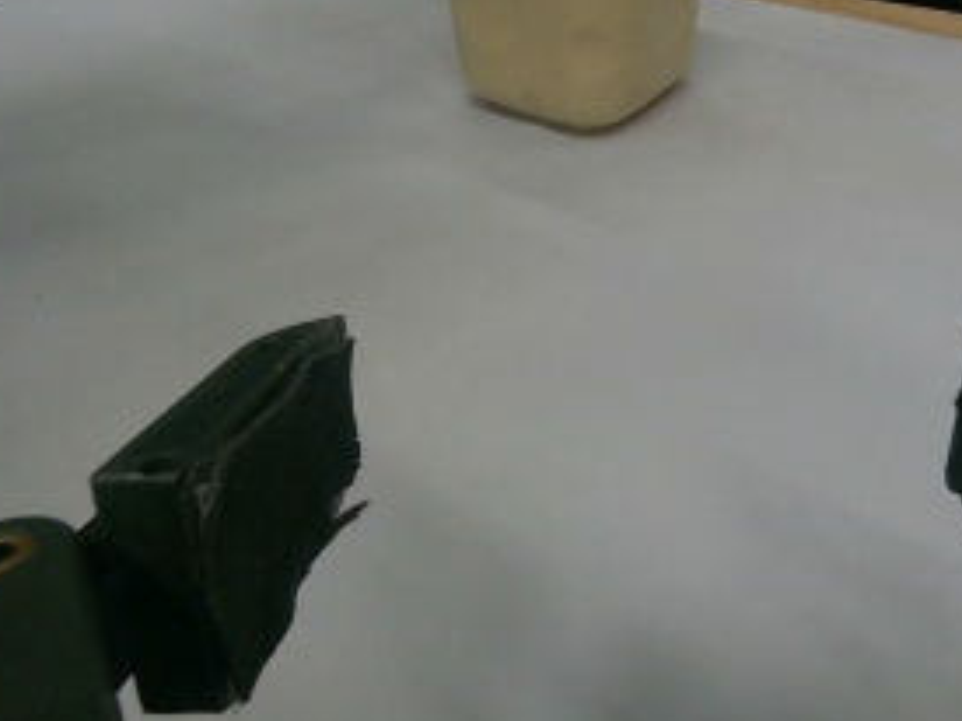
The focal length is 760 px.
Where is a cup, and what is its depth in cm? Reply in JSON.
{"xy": [571, 8], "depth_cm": 26.7}
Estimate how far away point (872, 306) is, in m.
0.221
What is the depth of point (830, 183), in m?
0.272
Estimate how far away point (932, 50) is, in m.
0.362
